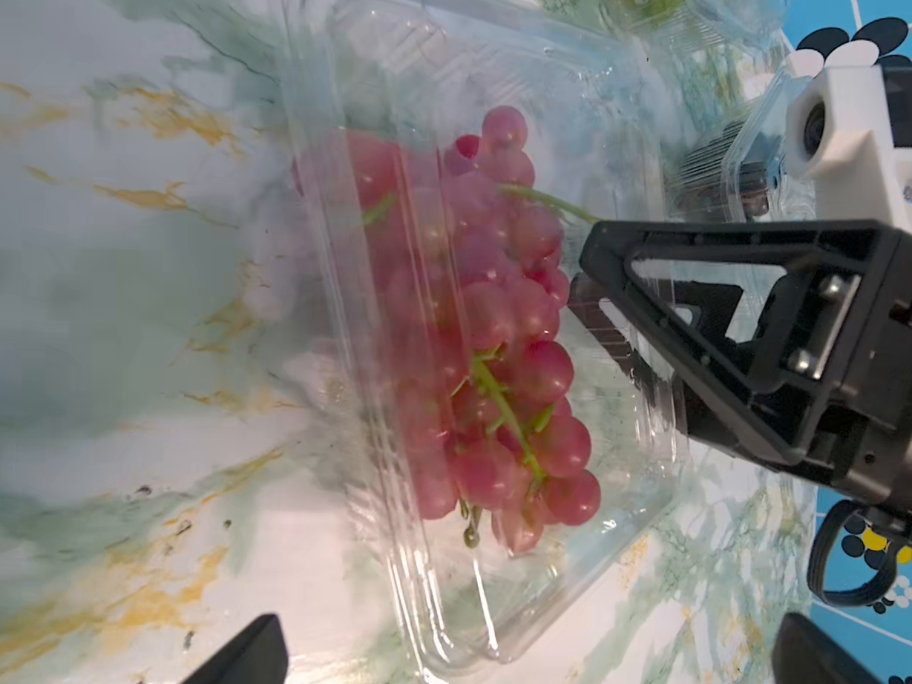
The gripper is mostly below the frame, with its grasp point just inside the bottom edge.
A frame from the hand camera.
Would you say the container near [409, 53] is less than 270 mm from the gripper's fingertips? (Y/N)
Y

